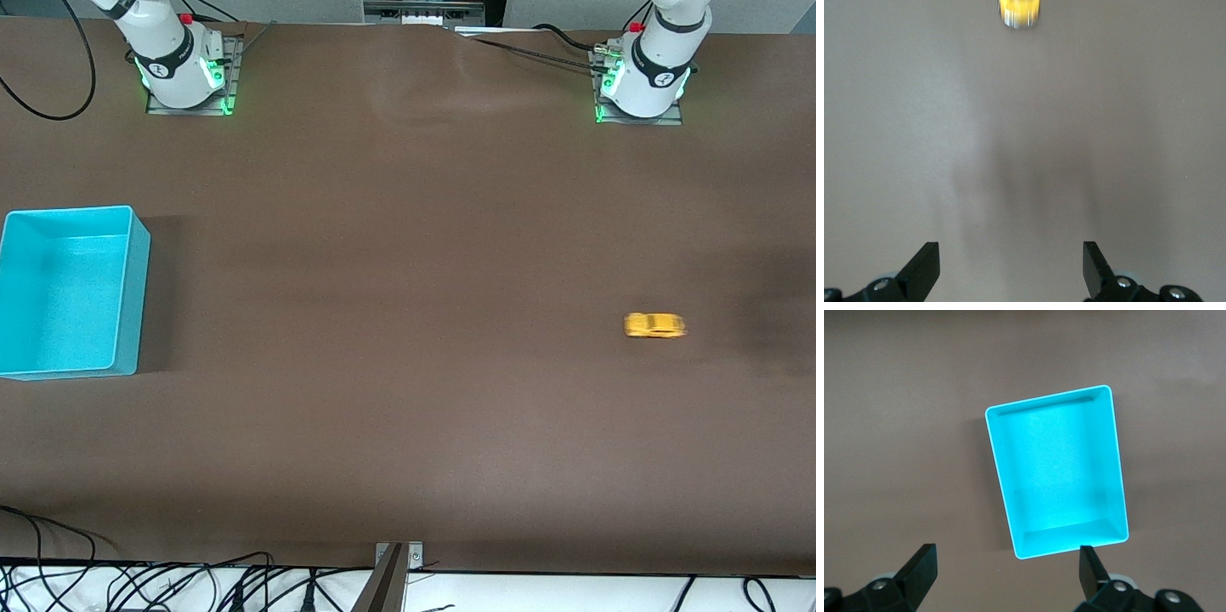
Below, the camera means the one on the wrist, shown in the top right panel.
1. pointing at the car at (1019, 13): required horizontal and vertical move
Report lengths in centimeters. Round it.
0cm right, 20cm up
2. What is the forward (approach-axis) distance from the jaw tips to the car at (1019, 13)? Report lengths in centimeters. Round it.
approximately 11cm
